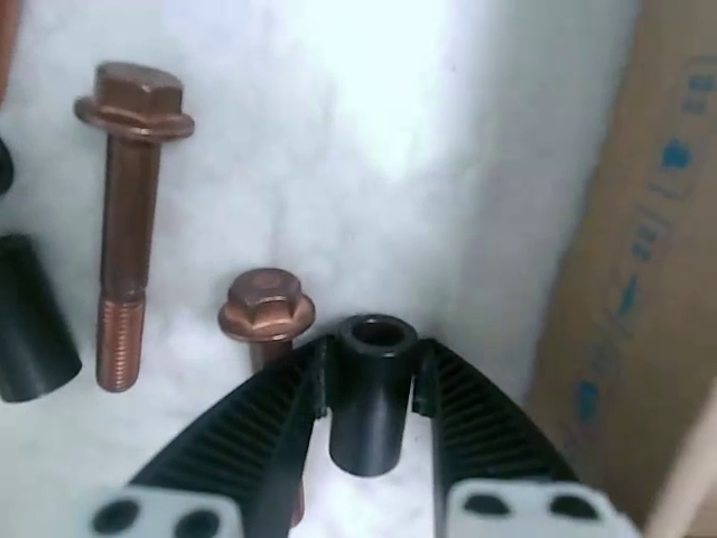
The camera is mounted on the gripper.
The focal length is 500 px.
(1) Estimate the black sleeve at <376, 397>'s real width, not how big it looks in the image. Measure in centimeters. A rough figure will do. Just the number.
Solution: 2
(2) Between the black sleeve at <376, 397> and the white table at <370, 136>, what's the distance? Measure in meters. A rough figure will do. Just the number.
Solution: 0.05
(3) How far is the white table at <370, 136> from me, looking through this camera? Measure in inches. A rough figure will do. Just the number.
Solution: 4
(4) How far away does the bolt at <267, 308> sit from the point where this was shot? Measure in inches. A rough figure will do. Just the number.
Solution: 4
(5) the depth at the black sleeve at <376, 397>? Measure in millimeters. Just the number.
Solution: 108
